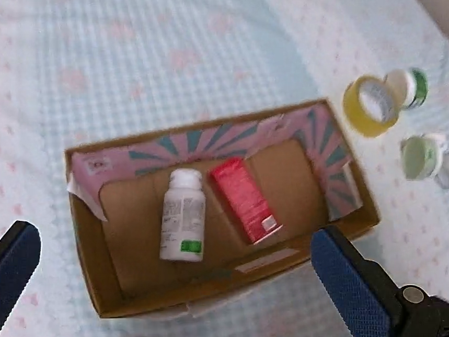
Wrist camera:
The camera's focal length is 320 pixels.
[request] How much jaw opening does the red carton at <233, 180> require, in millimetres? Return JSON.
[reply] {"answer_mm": 44}
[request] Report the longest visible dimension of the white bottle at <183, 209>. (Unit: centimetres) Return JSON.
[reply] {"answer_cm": 11.0}
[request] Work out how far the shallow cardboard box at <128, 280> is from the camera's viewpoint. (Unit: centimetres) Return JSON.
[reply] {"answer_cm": 36.4}
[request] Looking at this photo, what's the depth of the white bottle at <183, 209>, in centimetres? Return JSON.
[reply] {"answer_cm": 36.2}
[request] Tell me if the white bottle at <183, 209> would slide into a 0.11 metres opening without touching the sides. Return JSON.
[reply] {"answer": true}
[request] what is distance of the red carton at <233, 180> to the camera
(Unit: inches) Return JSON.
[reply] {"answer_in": 15.5}
